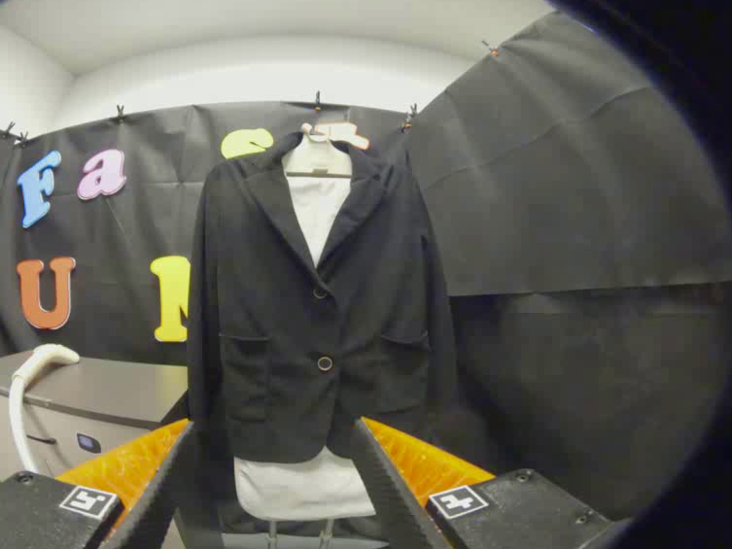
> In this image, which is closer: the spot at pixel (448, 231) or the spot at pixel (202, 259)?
spot at pixel (202, 259)
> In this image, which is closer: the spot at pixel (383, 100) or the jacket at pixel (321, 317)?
jacket at pixel (321, 317)
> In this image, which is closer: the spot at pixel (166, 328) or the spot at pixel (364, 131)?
spot at pixel (166, 328)
